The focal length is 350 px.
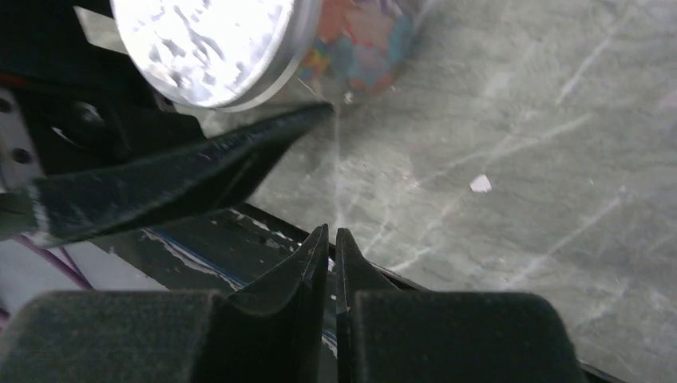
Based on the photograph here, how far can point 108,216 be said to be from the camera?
120 millimetres

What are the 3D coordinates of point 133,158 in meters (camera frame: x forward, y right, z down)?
(0.156, -0.096, -0.014)

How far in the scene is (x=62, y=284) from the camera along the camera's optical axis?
0.461 meters

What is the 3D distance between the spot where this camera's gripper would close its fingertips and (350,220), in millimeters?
75

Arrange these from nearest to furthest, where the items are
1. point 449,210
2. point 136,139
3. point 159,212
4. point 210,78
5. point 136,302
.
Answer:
point 136,302 < point 210,78 < point 159,212 < point 136,139 < point 449,210

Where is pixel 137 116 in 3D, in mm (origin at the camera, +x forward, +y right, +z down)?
(166, -100, -36)

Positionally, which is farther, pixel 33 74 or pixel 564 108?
pixel 564 108

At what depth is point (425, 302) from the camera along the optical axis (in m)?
0.033

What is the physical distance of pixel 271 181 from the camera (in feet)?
0.810

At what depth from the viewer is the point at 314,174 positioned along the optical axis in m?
0.227

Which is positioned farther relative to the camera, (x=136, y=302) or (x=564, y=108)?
(x=564, y=108)

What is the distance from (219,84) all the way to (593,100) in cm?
15.3

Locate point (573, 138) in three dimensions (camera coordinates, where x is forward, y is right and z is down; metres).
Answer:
(0.156, 0.104, -0.023)

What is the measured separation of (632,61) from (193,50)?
169 millimetres

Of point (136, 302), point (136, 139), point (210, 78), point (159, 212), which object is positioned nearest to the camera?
point (136, 302)

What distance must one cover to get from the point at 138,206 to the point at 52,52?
0.077m

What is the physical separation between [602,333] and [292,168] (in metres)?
0.196

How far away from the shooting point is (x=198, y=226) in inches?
11.64

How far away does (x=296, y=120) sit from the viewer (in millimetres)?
160

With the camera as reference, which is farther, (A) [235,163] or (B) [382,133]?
(B) [382,133]

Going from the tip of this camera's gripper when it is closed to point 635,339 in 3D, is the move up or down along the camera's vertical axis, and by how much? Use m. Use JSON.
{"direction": "down", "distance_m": 0.053}

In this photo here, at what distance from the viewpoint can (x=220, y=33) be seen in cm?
10.5

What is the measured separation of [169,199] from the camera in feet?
0.447

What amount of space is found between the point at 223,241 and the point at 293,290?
0.226 metres

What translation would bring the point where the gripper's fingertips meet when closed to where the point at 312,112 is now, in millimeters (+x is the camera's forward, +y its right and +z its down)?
(14, -9, -55)

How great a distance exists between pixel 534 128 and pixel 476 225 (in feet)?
0.187

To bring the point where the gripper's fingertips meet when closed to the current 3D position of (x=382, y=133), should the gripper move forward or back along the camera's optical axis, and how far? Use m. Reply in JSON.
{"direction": "forward", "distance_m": 0.049}
